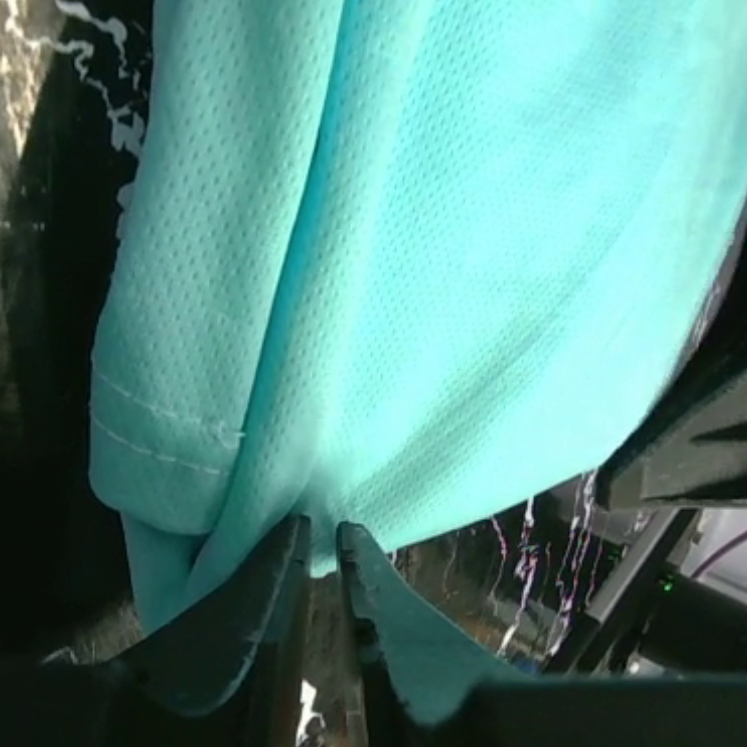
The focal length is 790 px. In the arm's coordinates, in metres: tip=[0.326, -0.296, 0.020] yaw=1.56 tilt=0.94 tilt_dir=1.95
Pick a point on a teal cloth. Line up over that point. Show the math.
Teal cloth: pixel (441, 182)
Spot straight below the gripper: (317, 542)
Error right in the image: about 0.029 m
Error up in the image: about 0.061 m
Image right, in the arm's axes = (cos(yaw), sin(yaw)) = (cos(1.56), sin(1.56)) = (0.011, 1.000)
Image up, in the arm's axes = (-sin(yaw), cos(yaw)) = (-1.000, 0.011)
Move = error right * image right + error up * image up = 0.029 * (0.011, 1.000) + 0.061 * (-1.000, 0.011) = (-0.061, 0.030) m
Goal = tip + move = (0.326, -0.296) + (-0.061, 0.030) = (0.265, -0.266) m
Length of the move = sqrt((-0.061)^2 + 0.030^2) = 0.068 m
Lined up to begin with (within 0.02 m)? 0.068 >= 0.02, so no
